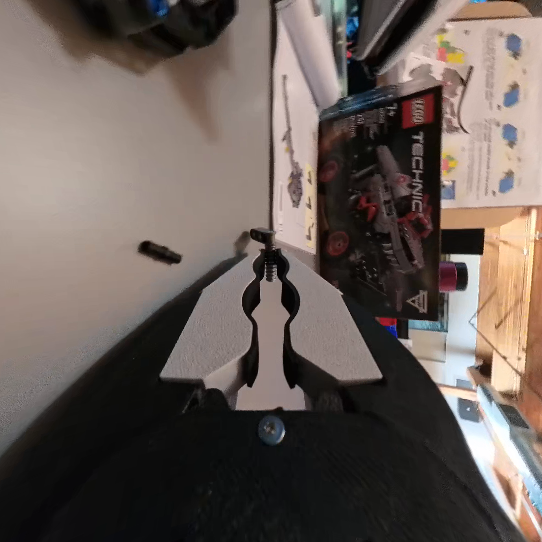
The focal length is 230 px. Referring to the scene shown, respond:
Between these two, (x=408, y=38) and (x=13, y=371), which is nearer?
(x=13, y=371)

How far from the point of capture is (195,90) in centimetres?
11.3

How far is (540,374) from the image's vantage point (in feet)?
13.317

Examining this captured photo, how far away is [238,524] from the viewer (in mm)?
38

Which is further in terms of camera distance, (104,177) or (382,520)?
(104,177)

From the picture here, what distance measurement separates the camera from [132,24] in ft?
0.221

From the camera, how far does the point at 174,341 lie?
7.4cm

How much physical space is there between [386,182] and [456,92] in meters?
0.243

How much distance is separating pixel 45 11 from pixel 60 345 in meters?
0.094

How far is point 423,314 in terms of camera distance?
0.276 meters

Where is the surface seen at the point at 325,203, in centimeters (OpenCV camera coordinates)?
(7.5, -9.3, 31.2)

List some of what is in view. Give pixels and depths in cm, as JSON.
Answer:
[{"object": "loose black pin", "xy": [159, 252], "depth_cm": 9.0}, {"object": "booklet", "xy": [293, 176], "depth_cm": 22.9}, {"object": "ridged shaft", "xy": [270, 268], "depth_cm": 14.4}]

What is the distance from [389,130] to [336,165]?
6.7cm

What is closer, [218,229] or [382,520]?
[382,520]

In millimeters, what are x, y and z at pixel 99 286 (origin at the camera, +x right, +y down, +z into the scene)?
(-56, 5, 75)

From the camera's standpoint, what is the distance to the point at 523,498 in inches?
158.18

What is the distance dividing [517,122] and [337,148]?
326 mm

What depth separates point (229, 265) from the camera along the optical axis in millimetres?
137
